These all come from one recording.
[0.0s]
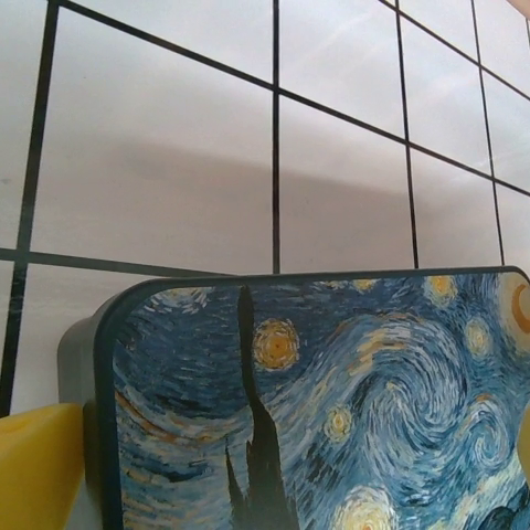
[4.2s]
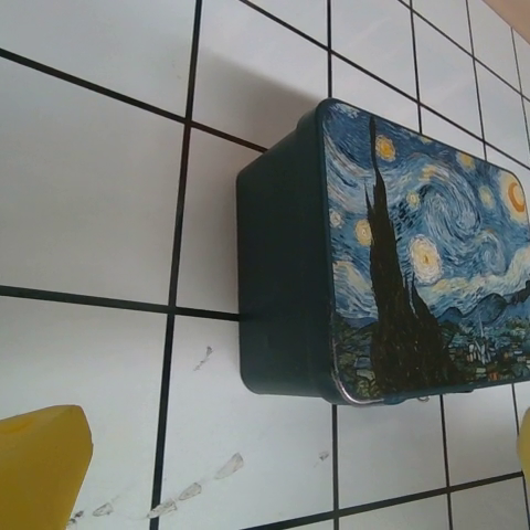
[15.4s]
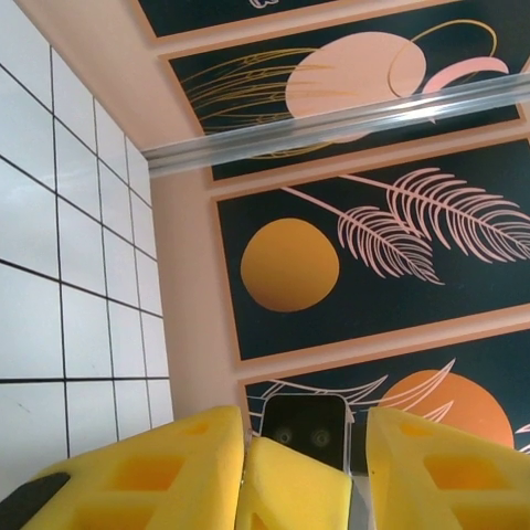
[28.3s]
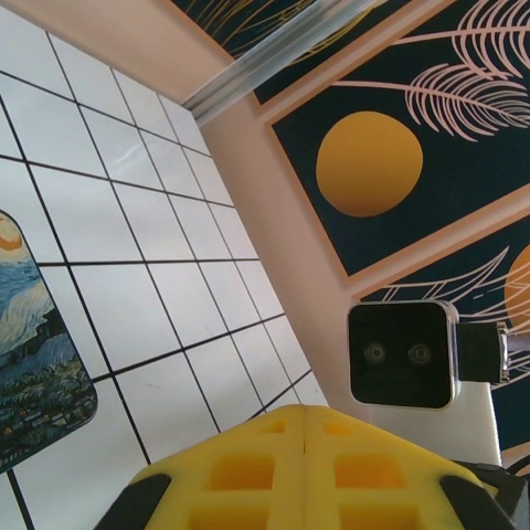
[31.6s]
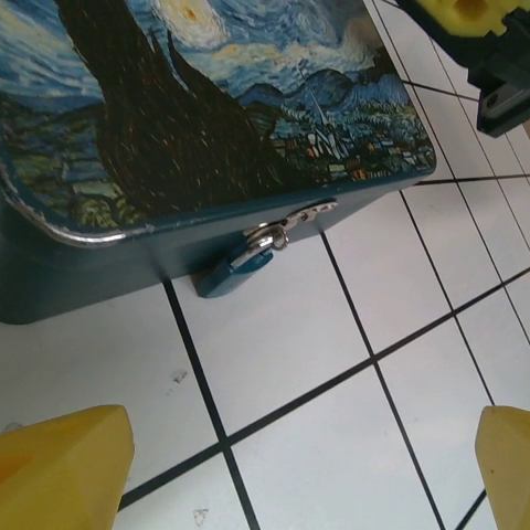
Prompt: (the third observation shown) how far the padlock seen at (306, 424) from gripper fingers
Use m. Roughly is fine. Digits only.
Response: 0.12

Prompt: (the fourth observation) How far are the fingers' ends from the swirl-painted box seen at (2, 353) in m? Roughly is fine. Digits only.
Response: 0.18

